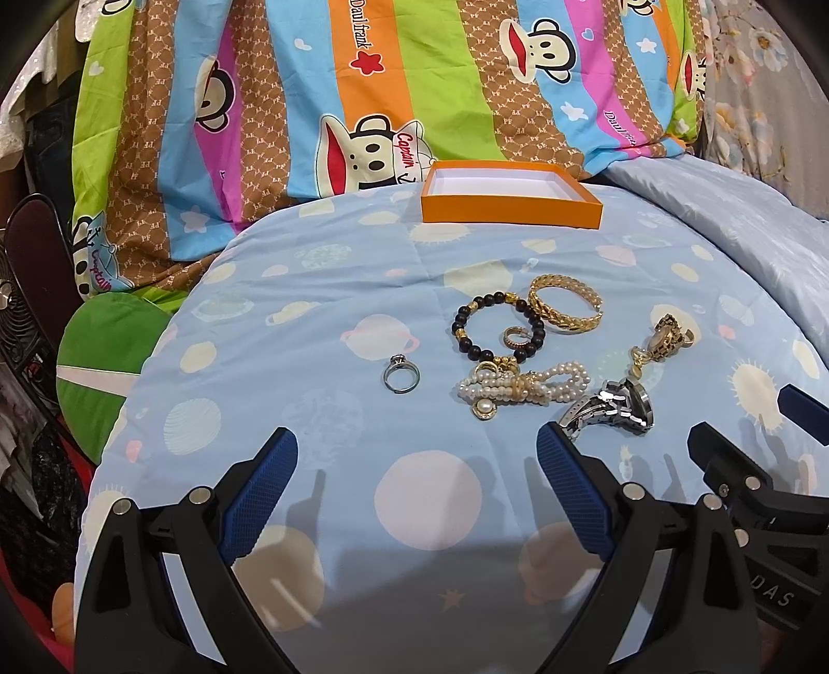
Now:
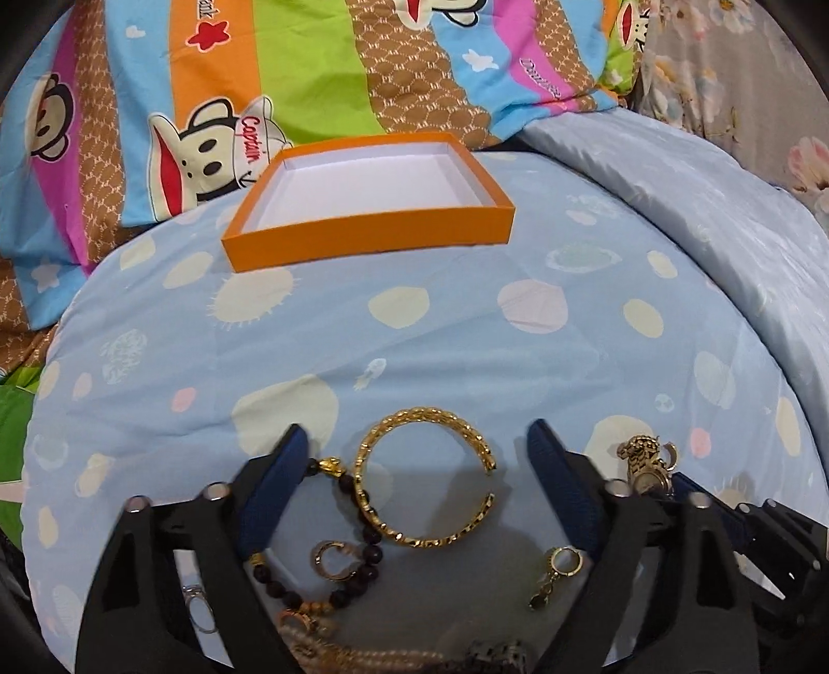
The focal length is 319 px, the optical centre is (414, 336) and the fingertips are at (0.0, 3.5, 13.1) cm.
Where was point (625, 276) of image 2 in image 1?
[674, 253]
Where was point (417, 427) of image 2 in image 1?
[555, 288]
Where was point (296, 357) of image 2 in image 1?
[481, 256]
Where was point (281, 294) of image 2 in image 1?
[461, 233]
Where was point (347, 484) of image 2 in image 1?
[522, 304]
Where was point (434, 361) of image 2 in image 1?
[563, 264]
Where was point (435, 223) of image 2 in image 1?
[556, 209]
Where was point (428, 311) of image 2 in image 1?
[555, 249]
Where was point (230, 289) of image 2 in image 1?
[420, 229]
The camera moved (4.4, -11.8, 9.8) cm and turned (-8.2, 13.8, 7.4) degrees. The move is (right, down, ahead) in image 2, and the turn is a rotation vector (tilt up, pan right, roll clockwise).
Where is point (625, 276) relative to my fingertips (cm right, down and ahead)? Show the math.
In image 1: (674, 253)
Lens distortion: too large to triangulate
Depth by eye ~ 20.0 cm
Right of the camera ~ 16.0 cm
Down from the camera ~ -4.6 cm
Offset = (right, down, depth) - fingertips = (16.0, -4.6, 20.0) - (0.0, 3.5, 13.1) = (16.0, -8.1, 6.9) cm
Between the fingers? no
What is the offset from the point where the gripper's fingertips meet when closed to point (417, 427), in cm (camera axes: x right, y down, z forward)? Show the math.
In image 1: (555, 288)
Lens distortion: small
Without the rotation = (555, 288) rotated by (8.2, -13.8, -7.4) degrees = (464, 233)
Parallax in y = 233 - 427 = -194 px
Pixels from centre = 233 - 336 = -103 px
Depth = (focal length * move down - pixels from centre * move ahead) / parallax = (319 * (-11.8) - (-103) * 9.8) / (-194) = (-3764.2 - (-1009.4)) / (-194) = -2754.8 / (-194) = 14.2 cm
Right of the camera = (x - centre x) * depth / focal length = (417 - 414) * 14.2 / 319 = 0.1 cm
Down from the camera = (y - centre y) * depth / focal length = (427 - 336) * 14.2 / 319 = 4.1 cm
Offset = (right, down, depth) - fingertips = (0.1, 4.1, 14.2) - (0.0, 3.5, 13.1) = (0.1, 0.6, 1.1) cm
Between the fingers? maybe
